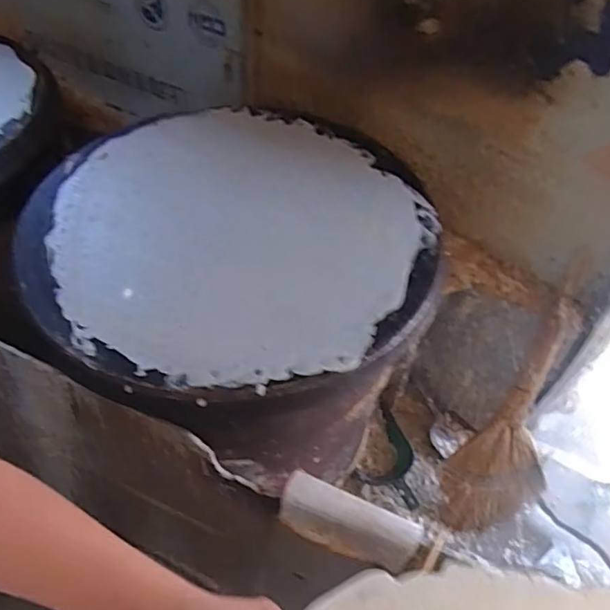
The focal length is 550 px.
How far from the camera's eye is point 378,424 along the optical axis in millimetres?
1431

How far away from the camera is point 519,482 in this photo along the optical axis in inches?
49.93

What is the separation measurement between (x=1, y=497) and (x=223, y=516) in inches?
21.98

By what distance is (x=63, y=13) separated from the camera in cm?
126.8

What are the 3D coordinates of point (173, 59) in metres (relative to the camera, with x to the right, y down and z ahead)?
(-0.276, -0.499, 1.192)

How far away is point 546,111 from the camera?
3.019 ft

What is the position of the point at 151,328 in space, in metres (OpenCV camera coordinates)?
(-0.197, 0.032, 0.689)

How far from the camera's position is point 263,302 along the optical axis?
0.721 metres

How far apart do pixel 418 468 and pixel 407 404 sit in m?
0.162

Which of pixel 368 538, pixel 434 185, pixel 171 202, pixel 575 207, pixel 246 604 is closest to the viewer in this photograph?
pixel 246 604

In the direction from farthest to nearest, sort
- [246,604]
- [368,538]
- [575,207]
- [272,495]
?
[575,207], [272,495], [368,538], [246,604]

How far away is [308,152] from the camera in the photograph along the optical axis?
2.984 feet

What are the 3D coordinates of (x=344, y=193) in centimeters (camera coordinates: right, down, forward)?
(5.5, -15.8, 84.1)

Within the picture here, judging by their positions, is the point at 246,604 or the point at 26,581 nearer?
the point at 26,581

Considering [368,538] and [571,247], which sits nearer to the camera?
[368,538]

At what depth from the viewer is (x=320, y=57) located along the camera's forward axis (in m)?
1.059

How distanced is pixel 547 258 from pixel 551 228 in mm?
73

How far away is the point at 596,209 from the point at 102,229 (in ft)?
2.591

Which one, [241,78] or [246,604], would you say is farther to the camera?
[241,78]

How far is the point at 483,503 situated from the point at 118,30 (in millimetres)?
1306

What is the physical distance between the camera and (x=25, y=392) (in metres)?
0.830

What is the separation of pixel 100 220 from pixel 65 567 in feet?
1.815

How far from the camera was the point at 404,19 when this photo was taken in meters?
0.928
